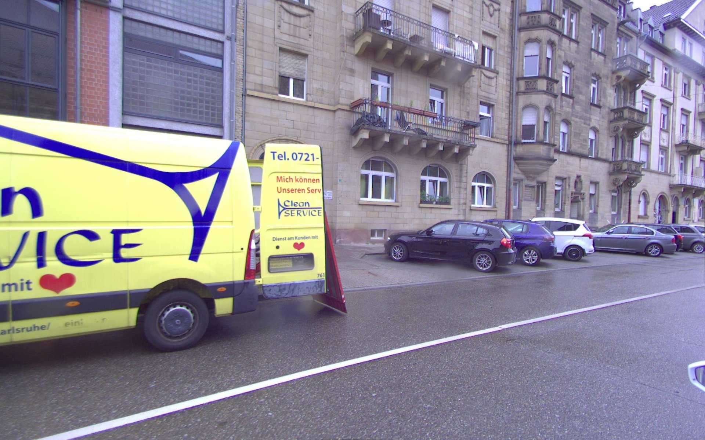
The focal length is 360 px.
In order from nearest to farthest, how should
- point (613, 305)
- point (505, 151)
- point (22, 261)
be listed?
point (22, 261) < point (613, 305) < point (505, 151)

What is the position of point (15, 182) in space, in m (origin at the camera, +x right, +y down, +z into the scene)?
(-3.18, -0.37, 3.39)

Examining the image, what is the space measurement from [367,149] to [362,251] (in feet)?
15.9

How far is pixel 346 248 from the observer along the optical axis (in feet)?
43.2

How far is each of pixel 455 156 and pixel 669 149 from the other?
27.8 meters

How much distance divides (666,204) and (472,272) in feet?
110

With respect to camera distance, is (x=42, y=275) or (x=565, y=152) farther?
(x=565, y=152)

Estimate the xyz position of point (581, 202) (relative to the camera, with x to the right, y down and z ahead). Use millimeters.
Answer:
(15796, -1358, 25236)

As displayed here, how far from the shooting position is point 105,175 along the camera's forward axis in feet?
12.5

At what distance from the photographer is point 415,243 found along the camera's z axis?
11548 millimetres

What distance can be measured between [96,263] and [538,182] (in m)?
24.2

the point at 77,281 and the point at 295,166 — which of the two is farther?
the point at 295,166

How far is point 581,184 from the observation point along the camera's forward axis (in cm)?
2522

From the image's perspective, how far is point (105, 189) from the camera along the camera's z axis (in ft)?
12.4

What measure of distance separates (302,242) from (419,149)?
1311cm

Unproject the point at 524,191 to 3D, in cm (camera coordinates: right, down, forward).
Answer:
(1043, -185, 2221)

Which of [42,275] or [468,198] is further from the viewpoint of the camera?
[468,198]

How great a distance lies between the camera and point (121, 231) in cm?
380

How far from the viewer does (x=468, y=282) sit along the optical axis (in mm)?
8746

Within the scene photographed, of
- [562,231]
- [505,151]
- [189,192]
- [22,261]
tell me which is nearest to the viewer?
[22,261]

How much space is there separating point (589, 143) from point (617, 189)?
194 inches

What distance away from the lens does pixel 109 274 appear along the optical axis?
3746mm

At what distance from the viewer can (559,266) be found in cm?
1201
